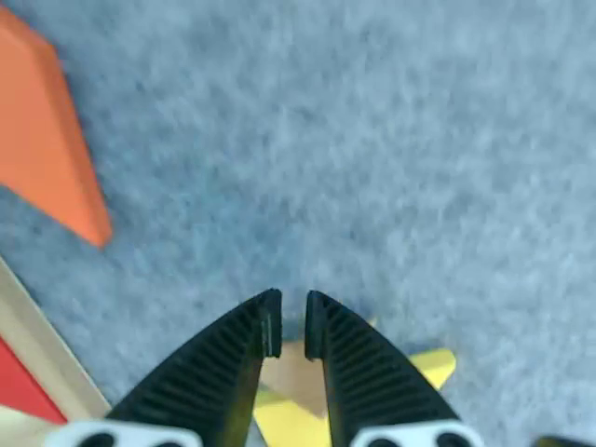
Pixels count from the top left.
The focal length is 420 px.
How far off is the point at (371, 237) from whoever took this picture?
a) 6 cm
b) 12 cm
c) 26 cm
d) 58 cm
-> b
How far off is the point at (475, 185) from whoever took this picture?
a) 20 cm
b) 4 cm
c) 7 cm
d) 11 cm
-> d
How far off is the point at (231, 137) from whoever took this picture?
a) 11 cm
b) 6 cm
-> a
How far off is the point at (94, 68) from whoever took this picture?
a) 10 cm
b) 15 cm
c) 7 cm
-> a
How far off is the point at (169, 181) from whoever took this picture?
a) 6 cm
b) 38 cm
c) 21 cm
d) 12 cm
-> d
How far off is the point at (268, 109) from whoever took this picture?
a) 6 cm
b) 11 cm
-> b
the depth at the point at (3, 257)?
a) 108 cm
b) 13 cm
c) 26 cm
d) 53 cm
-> b
